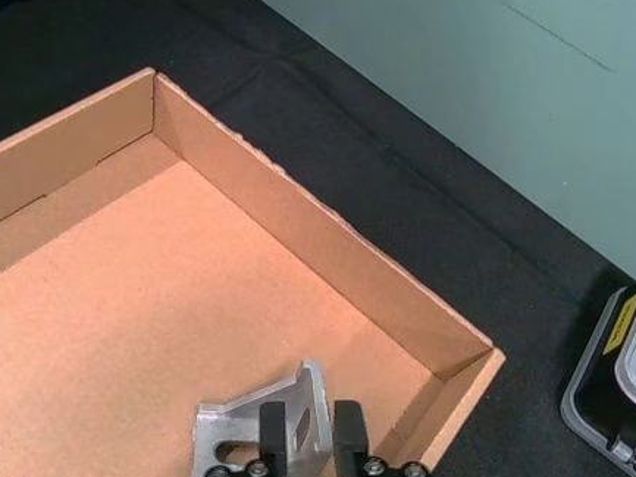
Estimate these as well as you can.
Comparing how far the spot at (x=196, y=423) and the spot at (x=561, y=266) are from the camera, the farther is the spot at (x=561, y=266).
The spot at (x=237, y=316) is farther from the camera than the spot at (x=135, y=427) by 4 centimetres.
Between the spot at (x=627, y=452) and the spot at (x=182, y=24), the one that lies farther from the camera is the spot at (x=182, y=24).
